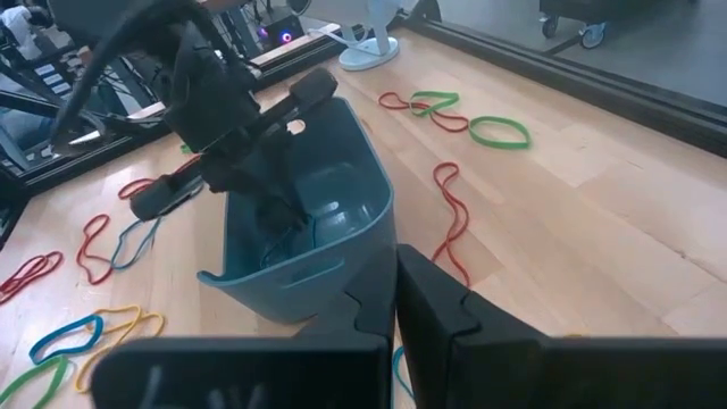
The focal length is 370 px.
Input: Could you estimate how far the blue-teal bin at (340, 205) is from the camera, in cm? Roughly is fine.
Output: 37
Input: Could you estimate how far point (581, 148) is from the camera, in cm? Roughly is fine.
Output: 33
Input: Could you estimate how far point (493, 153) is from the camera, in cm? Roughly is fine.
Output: 36
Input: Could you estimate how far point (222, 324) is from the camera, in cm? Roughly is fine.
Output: 30
